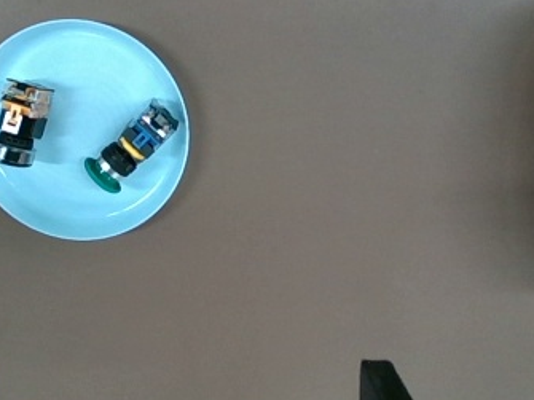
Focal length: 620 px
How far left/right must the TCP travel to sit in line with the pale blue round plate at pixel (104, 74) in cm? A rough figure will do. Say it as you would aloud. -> Nine centimetres left
